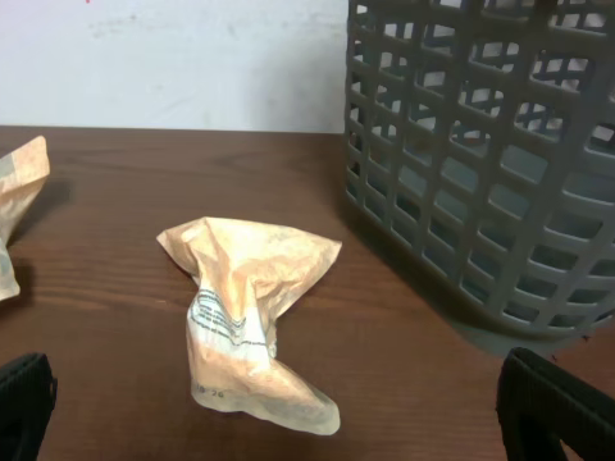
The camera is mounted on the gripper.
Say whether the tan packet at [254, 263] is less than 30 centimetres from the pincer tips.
yes
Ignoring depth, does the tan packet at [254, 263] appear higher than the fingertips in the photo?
yes
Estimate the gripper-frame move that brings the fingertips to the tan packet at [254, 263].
0.3 centimetres to the right; 7.9 centimetres down; 18.6 centimetres forward
